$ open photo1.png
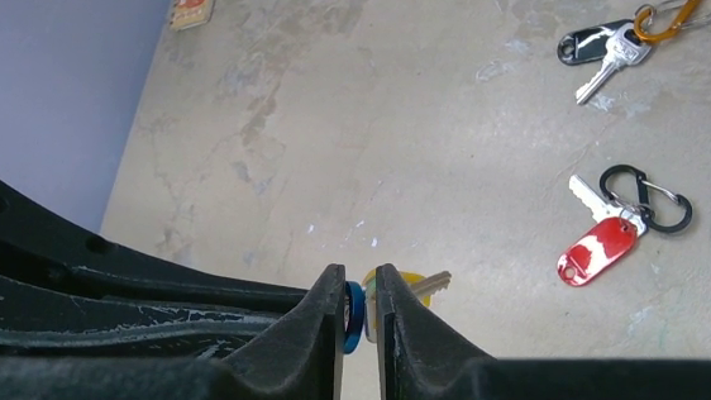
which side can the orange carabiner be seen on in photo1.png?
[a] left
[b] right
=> b
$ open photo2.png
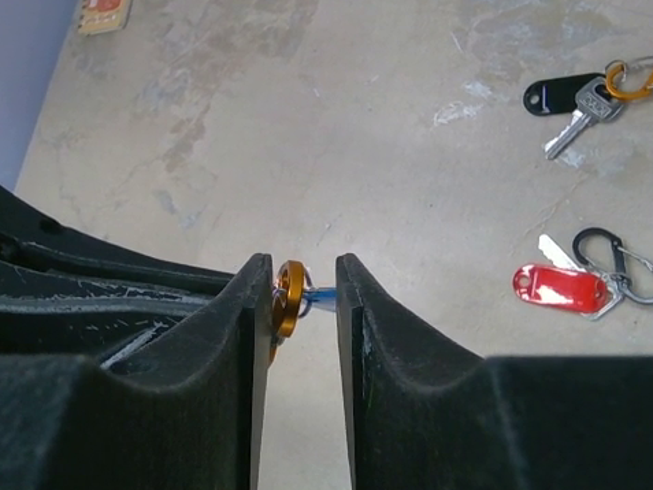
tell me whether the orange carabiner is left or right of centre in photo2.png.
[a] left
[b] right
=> b
